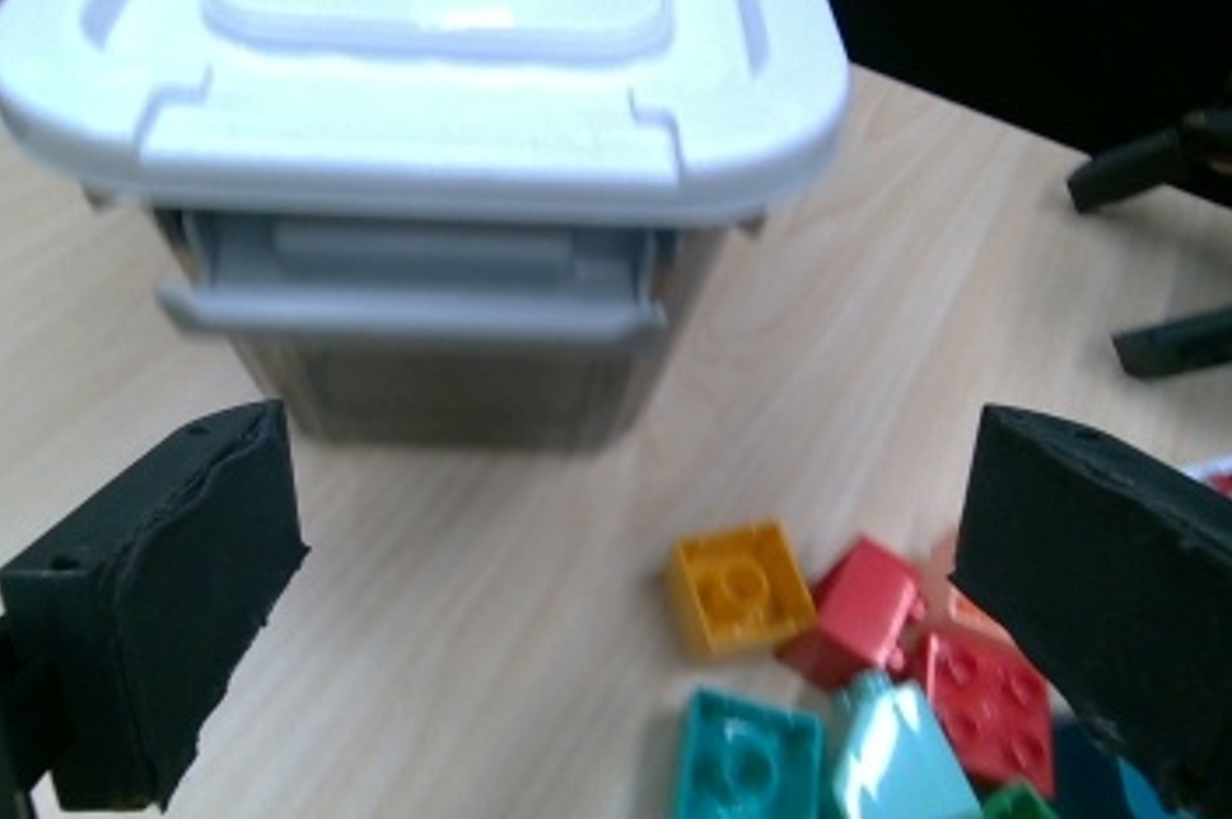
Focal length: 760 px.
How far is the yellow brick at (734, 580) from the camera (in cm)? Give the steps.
True span: about 3.4 cm
Opposite edges: (718, 530), (758, 650)
Apparent span = sqrt((758 - 718)^2 + (650 - 530)^2) = 126 px
Depth = focal length * true span / apparent span = 760 * 3.4 / 126 = 20.5 cm
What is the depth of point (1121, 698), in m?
0.070
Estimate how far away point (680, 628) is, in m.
0.220
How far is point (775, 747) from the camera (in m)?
0.188
